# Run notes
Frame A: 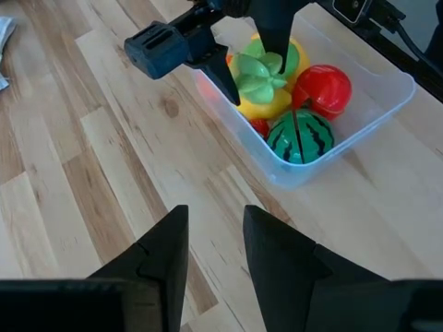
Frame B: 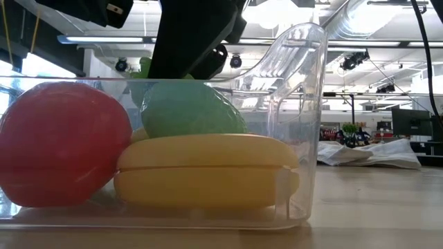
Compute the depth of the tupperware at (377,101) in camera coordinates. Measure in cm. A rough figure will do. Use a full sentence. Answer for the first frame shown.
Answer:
The picture puts the tupperware at (377,101) at a depth of 35cm.
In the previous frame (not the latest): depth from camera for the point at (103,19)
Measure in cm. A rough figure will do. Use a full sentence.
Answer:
Along the camera's viewing axis, the point at (103,19) is 45cm out.
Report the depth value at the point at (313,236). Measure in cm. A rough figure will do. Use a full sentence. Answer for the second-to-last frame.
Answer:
The camera sees the point at (313,236) at a depth of 30cm.
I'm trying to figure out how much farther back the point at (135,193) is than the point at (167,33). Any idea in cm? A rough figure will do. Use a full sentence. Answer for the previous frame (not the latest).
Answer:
The camera's distance to the point at (135,193) is greater than its distance to the point at (167,33) by 12cm.
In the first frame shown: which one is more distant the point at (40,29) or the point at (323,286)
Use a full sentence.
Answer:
Between the point at (323,286) and the point at (40,29), the one that lies farther from the camera is the point at (40,29).
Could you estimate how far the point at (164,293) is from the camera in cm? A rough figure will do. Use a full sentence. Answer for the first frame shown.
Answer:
The z-distance from the camera to the point at (164,293) is 6cm.
